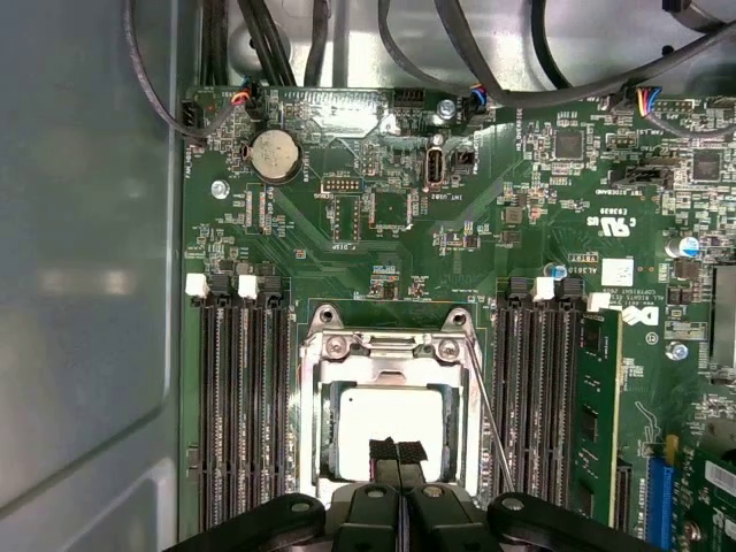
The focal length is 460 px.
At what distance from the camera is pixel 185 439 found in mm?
195

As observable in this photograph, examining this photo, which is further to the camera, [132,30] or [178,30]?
[178,30]

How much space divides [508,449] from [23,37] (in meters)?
0.209

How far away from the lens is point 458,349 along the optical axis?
0.612ft

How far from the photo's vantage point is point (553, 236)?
19.1 cm

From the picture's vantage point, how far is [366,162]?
191mm

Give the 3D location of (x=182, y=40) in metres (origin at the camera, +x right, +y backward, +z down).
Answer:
(-0.079, -0.191, -0.102)

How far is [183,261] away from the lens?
19.3 centimetres

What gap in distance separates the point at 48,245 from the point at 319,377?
0.354ft

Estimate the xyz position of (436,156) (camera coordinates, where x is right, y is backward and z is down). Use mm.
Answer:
(27, -179, -49)

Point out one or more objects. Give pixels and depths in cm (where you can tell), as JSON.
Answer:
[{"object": "thin silver wire lever", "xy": [495, 429]}, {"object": "cpu cover", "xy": [391, 346], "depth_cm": 18.7}]

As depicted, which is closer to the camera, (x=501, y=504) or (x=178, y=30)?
(x=501, y=504)

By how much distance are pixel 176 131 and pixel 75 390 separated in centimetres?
10.9

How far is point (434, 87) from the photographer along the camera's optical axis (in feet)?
0.628

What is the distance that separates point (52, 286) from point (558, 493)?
199mm

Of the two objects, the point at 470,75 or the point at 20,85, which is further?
the point at 470,75

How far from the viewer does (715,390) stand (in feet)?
0.626

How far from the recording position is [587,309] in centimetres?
17.7
